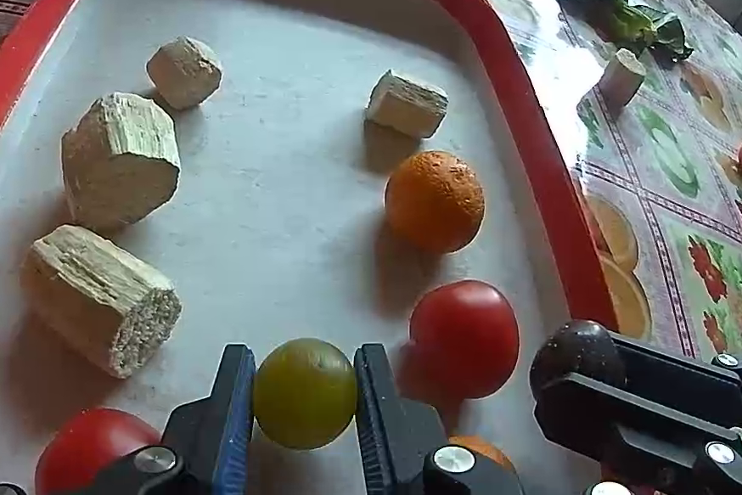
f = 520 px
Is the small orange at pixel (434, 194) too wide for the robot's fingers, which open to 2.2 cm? yes
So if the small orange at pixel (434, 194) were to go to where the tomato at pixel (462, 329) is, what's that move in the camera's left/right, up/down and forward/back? 0.2 cm right, then 3.7 cm down, then 2.6 cm back
